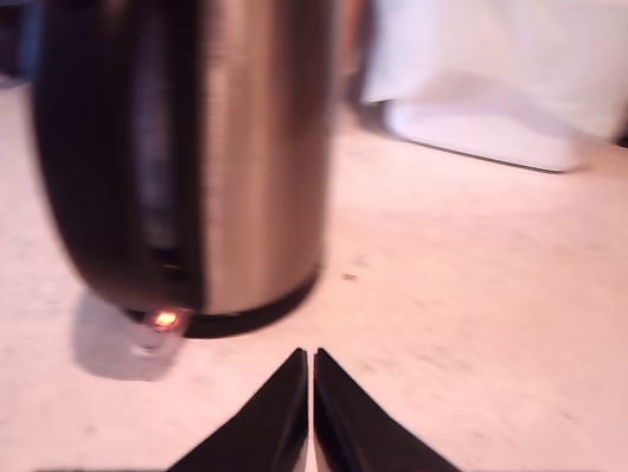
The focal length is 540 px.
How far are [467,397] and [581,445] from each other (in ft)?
0.199

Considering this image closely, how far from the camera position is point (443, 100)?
516 millimetres

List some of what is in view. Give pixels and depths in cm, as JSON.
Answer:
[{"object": "kettle", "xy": [260, 131], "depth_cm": 25.1}, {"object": "lit switch", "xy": [161, 321], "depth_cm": 29.7}]

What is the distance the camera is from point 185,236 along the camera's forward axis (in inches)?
10.30

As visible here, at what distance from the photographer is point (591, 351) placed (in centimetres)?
34.3

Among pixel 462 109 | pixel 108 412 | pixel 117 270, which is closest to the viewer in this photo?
pixel 117 270

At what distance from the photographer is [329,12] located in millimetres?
255

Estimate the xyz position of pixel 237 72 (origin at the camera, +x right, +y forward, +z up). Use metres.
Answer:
(-0.032, 0.227, 0.068)

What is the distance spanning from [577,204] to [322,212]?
0.275 meters

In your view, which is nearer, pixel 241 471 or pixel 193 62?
pixel 241 471

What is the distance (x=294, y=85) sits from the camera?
0.821 ft

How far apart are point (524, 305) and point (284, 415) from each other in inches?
12.48

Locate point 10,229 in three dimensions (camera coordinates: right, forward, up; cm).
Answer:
(-22.7, 40.0, 0.5)

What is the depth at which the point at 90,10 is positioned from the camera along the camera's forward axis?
0.164 meters

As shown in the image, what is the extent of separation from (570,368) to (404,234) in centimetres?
15.4

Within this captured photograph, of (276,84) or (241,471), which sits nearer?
(241,471)

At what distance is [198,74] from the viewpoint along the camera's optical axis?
0.716ft

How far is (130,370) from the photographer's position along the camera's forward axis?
0.306m
